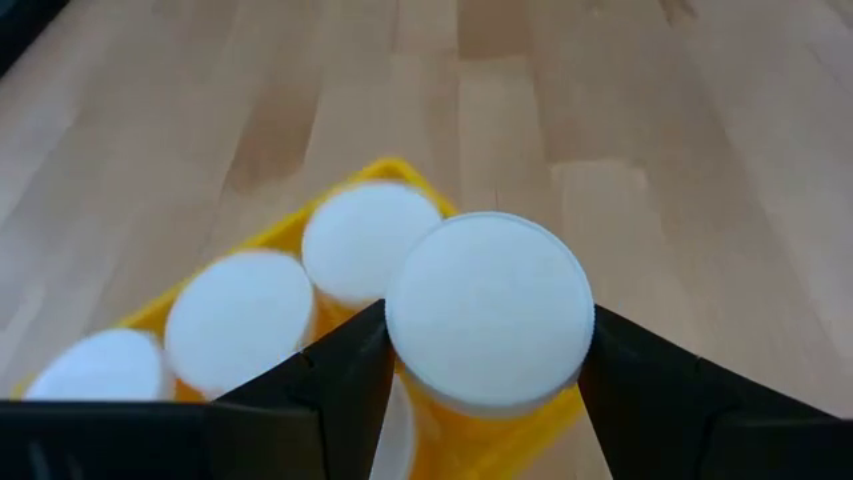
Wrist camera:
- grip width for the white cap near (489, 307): 4 cm
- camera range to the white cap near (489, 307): 9 cm
